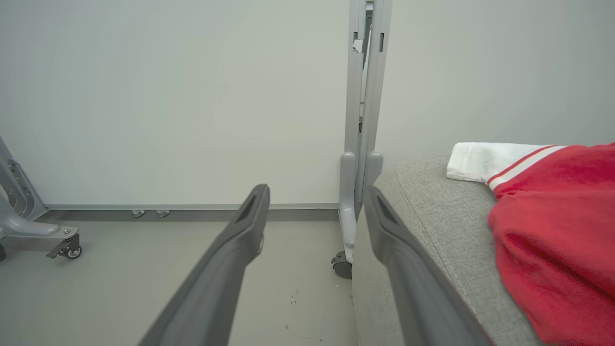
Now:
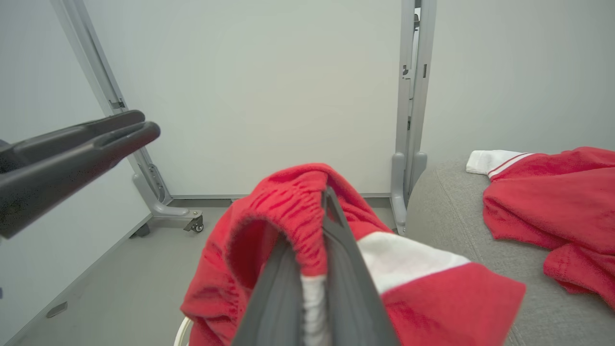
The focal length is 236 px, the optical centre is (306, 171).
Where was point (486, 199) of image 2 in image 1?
[505, 235]
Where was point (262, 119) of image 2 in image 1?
[163, 98]
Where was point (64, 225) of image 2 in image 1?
out of view
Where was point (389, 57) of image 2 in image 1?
[336, 20]
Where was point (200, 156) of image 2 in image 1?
[78, 150]
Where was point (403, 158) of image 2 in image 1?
[354, 160]
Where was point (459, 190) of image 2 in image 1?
[439, 210]
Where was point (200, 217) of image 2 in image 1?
[74, 237]
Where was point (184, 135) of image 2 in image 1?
[52, 119]
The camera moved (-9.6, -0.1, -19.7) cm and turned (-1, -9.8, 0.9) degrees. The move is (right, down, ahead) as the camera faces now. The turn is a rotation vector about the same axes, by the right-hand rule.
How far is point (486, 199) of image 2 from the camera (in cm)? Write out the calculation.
Same point in image 1: (505, 235)
Lens distortion: small
Without the rotation = (505, 235) rotated by (1, 9.8, -0.9) degrees = (587, 238)
Shift in x = 587 - 486 = 101 px
Pixels from centre = 587 - 306 = 281 px
Depth = (focal length * move right - pixels from centre * move ahead) / shift = (236 * (-9.6) - 281 * (-19.7)) / 101 = (-2265.6 - (-5535.7)) / 101 = 3270.1 / 101 = 32.4 cm
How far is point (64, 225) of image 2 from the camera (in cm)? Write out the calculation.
Same point in image 1: out of view, so can't triangulate
Depth by eye: about 64.1 cm
